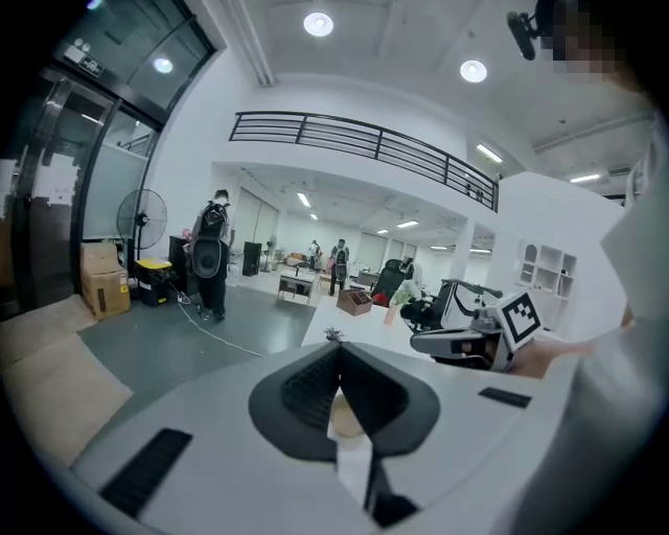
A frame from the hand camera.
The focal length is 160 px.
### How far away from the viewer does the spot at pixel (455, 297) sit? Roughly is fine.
Approx. 2.19 meters.

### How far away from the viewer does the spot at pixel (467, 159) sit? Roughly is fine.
Approx. 2.74 meters.

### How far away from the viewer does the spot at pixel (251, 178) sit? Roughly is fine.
Approx. 3.75 meters.

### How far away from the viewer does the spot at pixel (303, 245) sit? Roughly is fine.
Approx. 4.92 meters.

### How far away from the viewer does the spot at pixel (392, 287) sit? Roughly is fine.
Approx. 1.98 meters.

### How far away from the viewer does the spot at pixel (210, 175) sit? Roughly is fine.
Approx. 2.40 meters.

